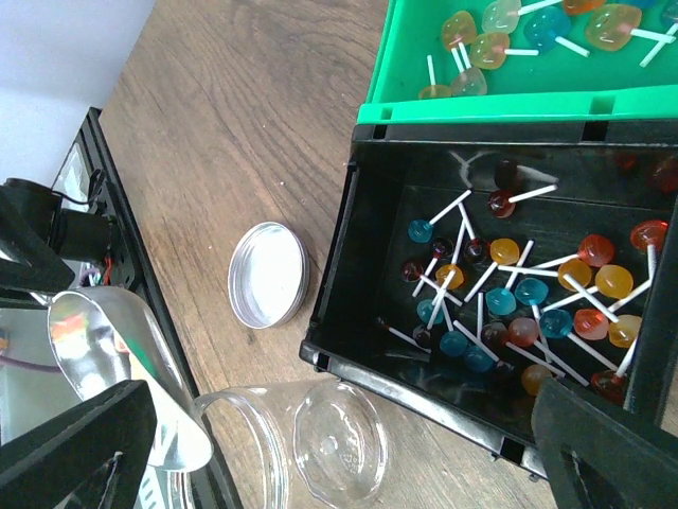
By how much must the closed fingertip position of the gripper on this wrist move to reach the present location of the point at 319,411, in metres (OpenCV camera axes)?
(-0.014, 0.076, 0.194)

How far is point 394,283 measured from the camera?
26.5 centimetres

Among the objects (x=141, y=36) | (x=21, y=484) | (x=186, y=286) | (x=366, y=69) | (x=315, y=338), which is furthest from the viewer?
(x=141, y=36)

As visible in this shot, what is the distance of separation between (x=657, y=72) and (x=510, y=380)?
16.2cm

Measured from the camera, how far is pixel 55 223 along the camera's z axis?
18.40 inches

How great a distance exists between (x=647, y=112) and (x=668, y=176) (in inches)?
1.33

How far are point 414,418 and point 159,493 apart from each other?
291mm

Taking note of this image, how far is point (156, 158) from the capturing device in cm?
51.5

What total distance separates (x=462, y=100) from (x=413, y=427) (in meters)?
0.18

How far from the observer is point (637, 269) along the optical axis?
0.18m

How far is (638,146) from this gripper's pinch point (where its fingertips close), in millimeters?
122

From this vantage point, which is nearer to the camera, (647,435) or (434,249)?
(647,435)

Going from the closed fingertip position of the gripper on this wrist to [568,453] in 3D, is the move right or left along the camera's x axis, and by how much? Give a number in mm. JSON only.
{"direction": "right", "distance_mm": 44}

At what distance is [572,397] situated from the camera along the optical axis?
3.15 inches

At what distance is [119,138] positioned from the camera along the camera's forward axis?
602mm

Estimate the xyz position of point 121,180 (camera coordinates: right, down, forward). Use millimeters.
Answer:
(-300, -103, 572)

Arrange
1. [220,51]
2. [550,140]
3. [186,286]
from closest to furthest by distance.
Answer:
1. [550,140]
2. [186,286]
3. [220,51]

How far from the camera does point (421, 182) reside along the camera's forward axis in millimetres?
256

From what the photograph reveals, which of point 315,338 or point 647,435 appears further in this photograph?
point 315,338

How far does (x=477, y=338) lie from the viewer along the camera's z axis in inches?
8.59

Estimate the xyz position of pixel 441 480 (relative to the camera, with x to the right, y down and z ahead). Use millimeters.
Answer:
(59, 127, 230)

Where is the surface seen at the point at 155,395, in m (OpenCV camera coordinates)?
(-0.089, 0.069, 0.200)

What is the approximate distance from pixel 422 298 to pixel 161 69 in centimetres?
49.4

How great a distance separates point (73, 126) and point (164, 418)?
70.5 centimetres

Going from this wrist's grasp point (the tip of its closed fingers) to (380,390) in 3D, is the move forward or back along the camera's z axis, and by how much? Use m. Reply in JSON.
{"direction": "forward", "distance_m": 0.080}

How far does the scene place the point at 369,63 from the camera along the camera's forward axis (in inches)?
12.44

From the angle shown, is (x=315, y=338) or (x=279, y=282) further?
(x=279, y=282)
